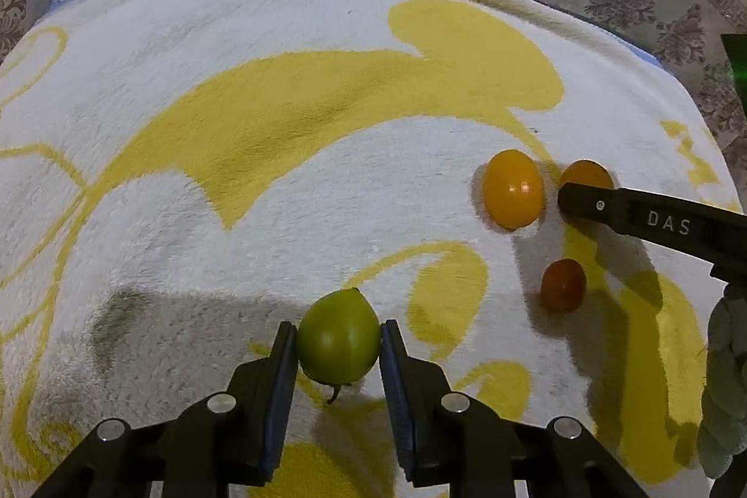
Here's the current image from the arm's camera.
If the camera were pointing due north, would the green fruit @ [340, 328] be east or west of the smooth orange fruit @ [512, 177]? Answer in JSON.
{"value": "west"}

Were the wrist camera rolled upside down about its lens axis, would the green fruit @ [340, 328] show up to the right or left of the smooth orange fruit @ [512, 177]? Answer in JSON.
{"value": "right"}

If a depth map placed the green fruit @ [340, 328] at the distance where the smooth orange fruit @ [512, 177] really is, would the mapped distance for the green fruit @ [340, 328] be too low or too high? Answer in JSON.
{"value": "too high"}

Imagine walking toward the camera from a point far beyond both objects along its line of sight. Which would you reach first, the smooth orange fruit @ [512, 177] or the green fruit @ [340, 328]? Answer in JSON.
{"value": "the smooth orange fruit"}

